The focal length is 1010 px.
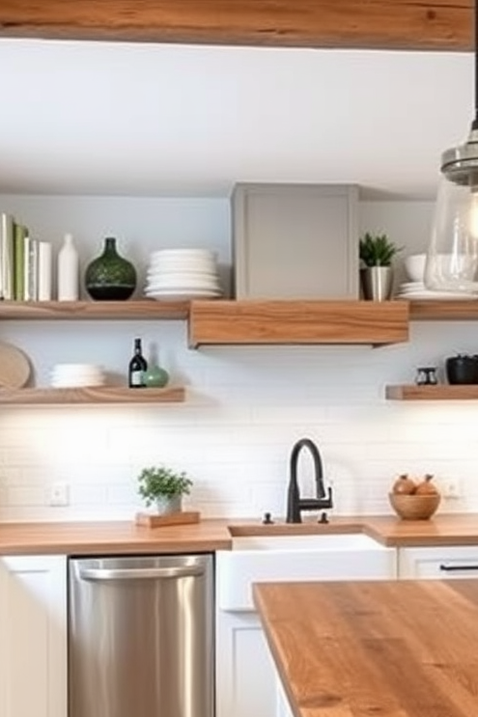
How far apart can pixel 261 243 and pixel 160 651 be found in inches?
67.5

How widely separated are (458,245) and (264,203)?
2587 mm

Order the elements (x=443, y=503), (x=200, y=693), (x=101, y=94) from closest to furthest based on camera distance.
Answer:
(x=101, y=94) < (x=200, y=693) < (x=443, y=503)

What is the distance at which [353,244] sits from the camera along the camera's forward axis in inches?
169

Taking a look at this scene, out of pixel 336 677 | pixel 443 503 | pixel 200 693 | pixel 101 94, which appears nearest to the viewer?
pixel 336 677

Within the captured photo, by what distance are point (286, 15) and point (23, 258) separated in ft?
6.85

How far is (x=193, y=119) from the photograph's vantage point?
3.47 meters

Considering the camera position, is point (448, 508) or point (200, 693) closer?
point (200, 693)

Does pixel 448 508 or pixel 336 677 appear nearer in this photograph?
pixel 336 677

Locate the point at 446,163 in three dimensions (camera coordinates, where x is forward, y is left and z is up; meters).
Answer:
(1.78, -0.37, 0.34)

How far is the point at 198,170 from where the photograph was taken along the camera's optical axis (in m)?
4.12

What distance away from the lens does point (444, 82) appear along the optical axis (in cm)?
314

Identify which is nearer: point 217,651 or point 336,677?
point 336,677

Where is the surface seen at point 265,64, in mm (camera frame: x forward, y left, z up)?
(2993, -79, 864)

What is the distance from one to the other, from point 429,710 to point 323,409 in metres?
3.14

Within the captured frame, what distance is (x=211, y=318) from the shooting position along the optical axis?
161 inches

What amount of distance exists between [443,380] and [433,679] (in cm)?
310

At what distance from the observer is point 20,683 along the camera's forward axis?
12.6 ft

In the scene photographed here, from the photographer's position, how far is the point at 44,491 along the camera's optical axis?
4495 millimetres

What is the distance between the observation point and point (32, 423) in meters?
4.50

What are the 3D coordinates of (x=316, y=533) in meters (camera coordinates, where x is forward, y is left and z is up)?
(4.28, -0.33, -0.75)

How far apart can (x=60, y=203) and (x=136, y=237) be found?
37 cm

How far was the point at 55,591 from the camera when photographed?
3.85 meters
